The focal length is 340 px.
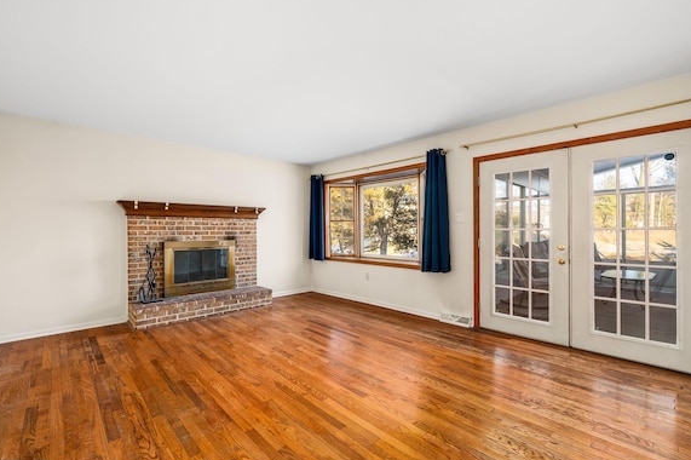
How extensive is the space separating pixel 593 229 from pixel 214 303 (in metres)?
4.54

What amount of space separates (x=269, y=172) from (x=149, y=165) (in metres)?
1.84

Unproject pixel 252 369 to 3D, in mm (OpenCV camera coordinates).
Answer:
(-791, 1189, 2899)

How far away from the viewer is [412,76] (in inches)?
110

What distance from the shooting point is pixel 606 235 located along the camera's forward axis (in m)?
3.15

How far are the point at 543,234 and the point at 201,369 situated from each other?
3.57 meters

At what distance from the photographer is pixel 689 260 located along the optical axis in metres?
2.74

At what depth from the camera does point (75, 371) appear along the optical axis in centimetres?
290

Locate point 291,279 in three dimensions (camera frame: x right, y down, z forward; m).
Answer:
(-0.99, 0.89, 6.21)

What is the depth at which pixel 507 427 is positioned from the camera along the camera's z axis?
6.67 ft

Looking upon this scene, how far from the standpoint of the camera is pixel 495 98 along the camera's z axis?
127 inches

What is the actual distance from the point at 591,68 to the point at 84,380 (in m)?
4.67

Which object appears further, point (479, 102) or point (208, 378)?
point (479, 102)

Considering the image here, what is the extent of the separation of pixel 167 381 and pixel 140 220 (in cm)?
260

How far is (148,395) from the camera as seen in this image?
2.47m

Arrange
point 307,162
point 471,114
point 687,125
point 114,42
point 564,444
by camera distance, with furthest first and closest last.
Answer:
point 307,162, point 471,114, point 687,125, point 114,42, point 564,444

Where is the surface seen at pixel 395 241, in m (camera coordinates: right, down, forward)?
(0.78, 0.18, 5.35)

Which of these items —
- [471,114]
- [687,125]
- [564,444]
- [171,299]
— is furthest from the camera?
[171,299]

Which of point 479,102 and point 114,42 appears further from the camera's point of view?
point 479,102

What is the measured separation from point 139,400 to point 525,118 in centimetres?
435

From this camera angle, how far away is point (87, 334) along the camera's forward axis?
3901 mm

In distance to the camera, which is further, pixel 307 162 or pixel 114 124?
pixel 307 162

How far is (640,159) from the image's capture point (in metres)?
2.98
